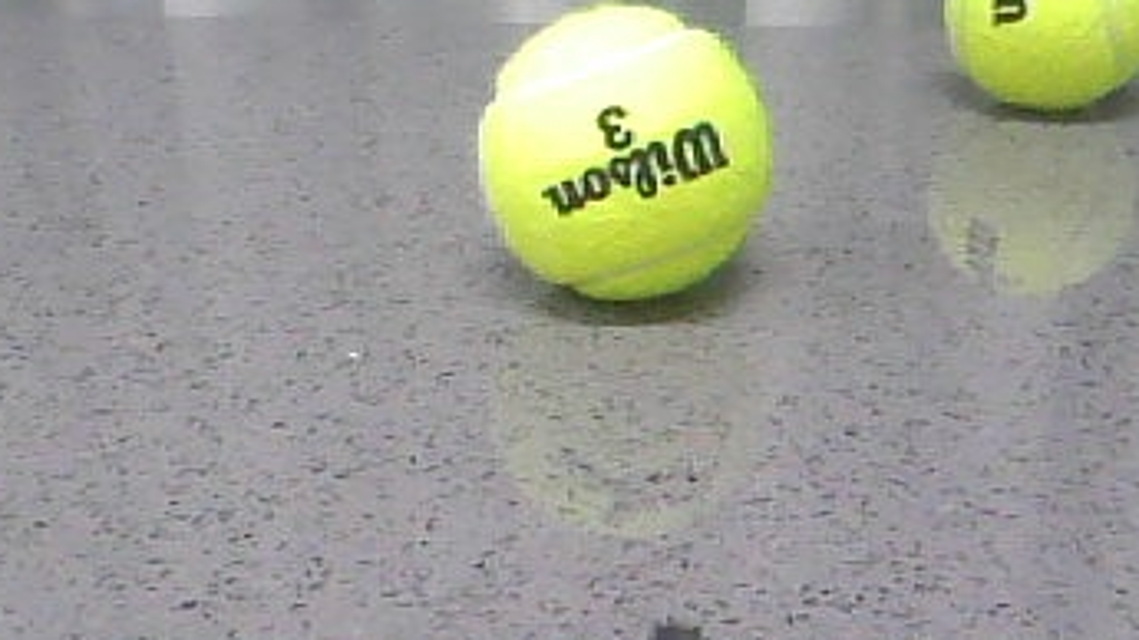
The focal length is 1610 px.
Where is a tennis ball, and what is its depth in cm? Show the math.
Location: (622, 127)
Edges: (625, 4), (625, 298)
Size in pixels = 298 − 4 = 294 px
Real size ≈ 6.7 cm
Distance = focal length × real size ÷ size in pixels = 1610 × 6.7 ÷ 294 = 36.7 cm
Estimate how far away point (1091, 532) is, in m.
0.292
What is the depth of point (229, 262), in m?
0.410
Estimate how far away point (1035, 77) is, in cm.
50.8
